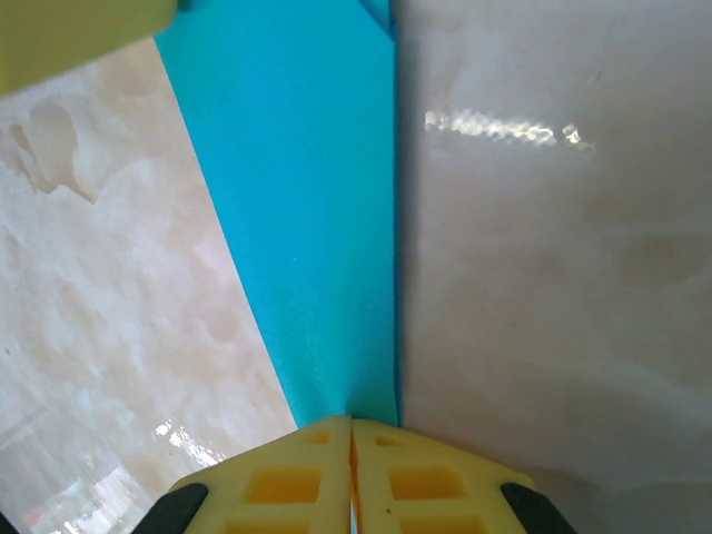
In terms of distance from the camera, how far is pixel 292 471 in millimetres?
70

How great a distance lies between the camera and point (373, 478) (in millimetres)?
65

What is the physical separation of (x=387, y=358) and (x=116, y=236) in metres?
0.080

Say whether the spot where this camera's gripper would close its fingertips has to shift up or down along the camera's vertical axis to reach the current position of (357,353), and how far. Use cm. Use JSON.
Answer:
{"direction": "up", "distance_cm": 2.1}

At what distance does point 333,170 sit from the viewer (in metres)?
0.066

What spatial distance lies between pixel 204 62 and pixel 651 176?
6.5 cm

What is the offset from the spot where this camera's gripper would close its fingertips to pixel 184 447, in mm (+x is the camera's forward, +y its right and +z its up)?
(32, -50, -15)

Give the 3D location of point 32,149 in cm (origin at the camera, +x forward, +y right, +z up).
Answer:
(12.1, -9.1, 3.4)

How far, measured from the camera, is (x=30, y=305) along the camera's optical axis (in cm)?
15.8

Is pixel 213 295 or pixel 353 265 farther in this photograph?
pixel 213 295

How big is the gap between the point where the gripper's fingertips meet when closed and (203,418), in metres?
0.046

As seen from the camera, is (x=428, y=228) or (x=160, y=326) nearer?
(x=428, y=228)

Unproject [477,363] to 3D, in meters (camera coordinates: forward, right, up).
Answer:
(0.066, 0.018, -0.014)

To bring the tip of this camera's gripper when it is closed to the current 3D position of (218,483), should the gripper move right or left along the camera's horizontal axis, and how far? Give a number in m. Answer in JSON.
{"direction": "left", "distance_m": 0.021}

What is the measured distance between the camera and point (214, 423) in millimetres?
112

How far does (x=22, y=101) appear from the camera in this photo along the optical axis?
4.58 inches

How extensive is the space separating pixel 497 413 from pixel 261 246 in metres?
0.049

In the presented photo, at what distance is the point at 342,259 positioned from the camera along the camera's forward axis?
7.1 centimetres

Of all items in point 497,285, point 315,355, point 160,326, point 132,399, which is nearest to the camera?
point 497,285

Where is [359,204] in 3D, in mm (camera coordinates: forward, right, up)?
(65, 1, 10)

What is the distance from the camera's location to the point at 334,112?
62 millimetres

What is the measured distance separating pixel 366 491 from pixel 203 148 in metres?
0.063

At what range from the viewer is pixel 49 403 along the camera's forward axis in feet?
0.585

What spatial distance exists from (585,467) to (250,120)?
2.85 inches

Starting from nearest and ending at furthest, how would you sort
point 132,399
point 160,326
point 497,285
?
1. point 497,285
2. point 160,326
3. point 132,399

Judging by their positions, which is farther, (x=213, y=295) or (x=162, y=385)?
(x=162, y=385)
